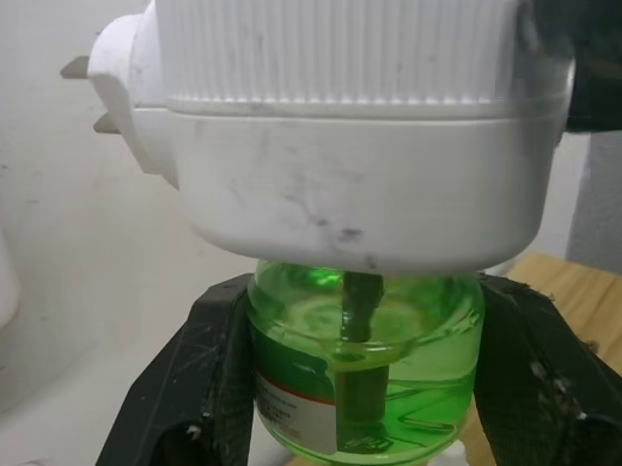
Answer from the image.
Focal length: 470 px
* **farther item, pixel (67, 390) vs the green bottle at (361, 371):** Pixel (67, 390).
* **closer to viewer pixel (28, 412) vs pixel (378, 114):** Pixel (378, 114).
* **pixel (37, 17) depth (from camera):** 0.15 meters.
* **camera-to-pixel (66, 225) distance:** 0.17 meters.
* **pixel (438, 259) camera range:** 0.05 meters.
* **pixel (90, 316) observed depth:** 0.18 meters.
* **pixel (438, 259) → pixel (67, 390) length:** 0.18 meters.
